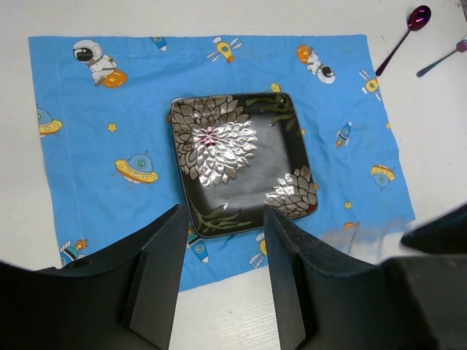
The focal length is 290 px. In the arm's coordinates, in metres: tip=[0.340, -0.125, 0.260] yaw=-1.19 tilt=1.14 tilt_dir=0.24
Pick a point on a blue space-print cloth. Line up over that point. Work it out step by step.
Blue space-print cloth: pixel (106, 90)
Spot straight below the gripper: (178, 231)
Gap right in the picture ≈ -0.104 m
Gap up in the picture ≈ 0.184 m
Picture right, in the arm's axes = (cos(yaw), sin(yaw)) = (cos(-1.19), sin(-1.19)) = (0.372, -0.928)
Picture up, in the arm's axes = (-sin(yaw), cos(yaw)) = (0.928, 0.372)
Move = gap right × picture right + gap up × picture up = -0.104 × (0.372, -0.928) + 0.184 × (0.928, 0.372) = (0.132, 0.165) m
New position = tip + move = (0.340, -0.125) + (0.132, 0.165) = (0.472, 0.040) m
Distance to move = √(0.132² + 0.165²) = 0.211 m
Lined up to begin with (within 0.02 m)? 0.211 ≥ 0.02, so no
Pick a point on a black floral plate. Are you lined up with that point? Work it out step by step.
Black floral plate: pixel (241, 146)
Spot straight below the gripper: (178, 231)
Gap right in the picture ≈ 0.085 m
Gap up in the picture ≈ 0.123 m
Picture right, in the arm's axes = (cos(yaw), sin(yaw)) = (cos(-1.19), sin(-1.19)) = (0.372, -0.928)
Picture up, in the arm's axes = (-sin(yaw), cos(yaw)) = (0.928, 0.372)
Move = gap right × picture right + gap up × picture up = 0.085 × (0.372, -0.928) + 0.123 × (0.928, 0.372) = (0.146, -0.033) m
New position = tip + move = (0.340, -0.125) + (0.146, -0.033) = (0.486, -0.158) m
Distance to move = √(0.146² + (-0.033)²) = 0.150 m
Lined up (within 0.02 m)? 0.150 ≥ 0.02, so no
